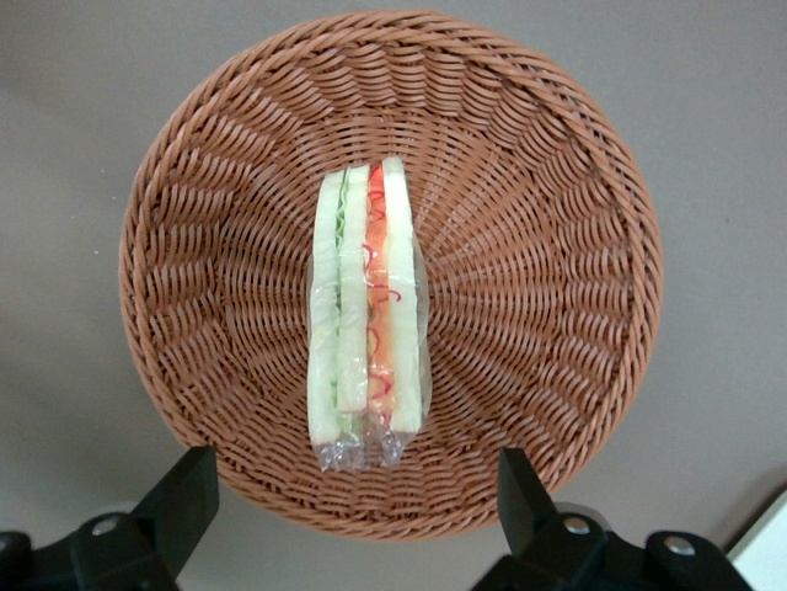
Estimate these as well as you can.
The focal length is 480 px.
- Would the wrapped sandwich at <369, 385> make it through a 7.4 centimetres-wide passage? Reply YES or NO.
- YES
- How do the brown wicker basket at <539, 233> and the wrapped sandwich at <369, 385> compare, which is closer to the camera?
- the wrapped sandwich
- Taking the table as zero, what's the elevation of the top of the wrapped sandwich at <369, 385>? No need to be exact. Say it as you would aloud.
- thirteen centimetres
